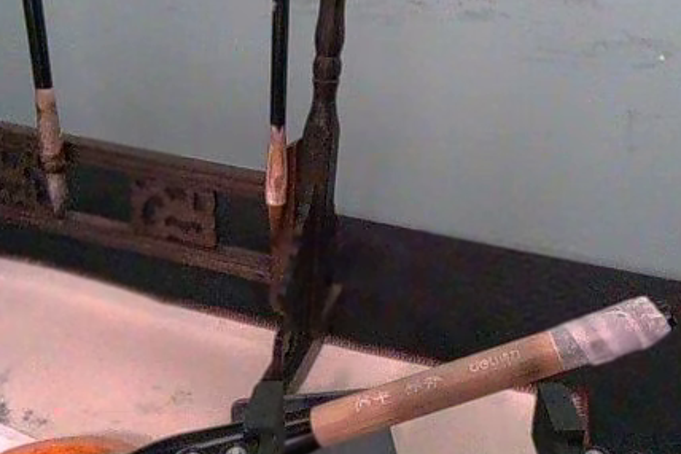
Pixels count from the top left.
Can you tell how far the brush handle @ x=599, y=338 is from the camera? Round it. Spell it out.
Answer:
Nineteen centimetres
What's the end-to-end length of the brush handle @ x=599, y=338? Round it. Spell it out.
Answer:
Eleven centimetres
